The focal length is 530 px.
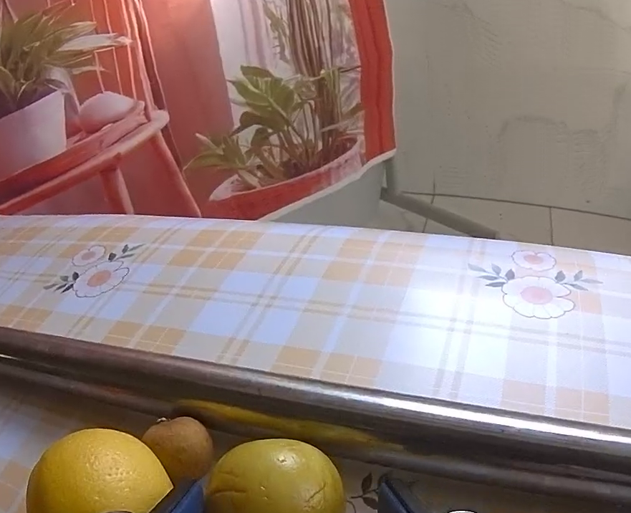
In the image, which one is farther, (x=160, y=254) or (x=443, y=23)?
(x=443, y=23)

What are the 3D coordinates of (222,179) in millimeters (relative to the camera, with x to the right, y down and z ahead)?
(-153, -132, 885)

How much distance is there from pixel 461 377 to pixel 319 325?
0.077 m

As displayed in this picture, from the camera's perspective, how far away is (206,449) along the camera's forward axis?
0.189 metres

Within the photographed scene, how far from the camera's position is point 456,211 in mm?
1235

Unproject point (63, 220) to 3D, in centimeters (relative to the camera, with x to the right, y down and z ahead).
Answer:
(-21.9, -3.9, 43.5)

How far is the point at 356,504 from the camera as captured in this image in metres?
0.178

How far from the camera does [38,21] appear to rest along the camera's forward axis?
584 millimetres

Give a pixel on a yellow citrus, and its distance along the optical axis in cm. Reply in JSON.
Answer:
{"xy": [273, 509], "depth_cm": 13.2}

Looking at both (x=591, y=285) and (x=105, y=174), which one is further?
(x=105, y=174)

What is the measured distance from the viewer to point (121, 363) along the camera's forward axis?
22.0cm

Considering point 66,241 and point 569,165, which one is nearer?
point 66,241

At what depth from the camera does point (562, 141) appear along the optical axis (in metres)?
1.126

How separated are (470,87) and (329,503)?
3.743 feet

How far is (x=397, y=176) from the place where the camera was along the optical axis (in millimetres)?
1225

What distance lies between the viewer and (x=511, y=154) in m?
1.182

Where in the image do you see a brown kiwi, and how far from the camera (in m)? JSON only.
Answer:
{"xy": [177, 449], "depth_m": 0.184}

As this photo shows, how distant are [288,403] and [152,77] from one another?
0.669 meters

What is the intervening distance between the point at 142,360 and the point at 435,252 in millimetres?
176
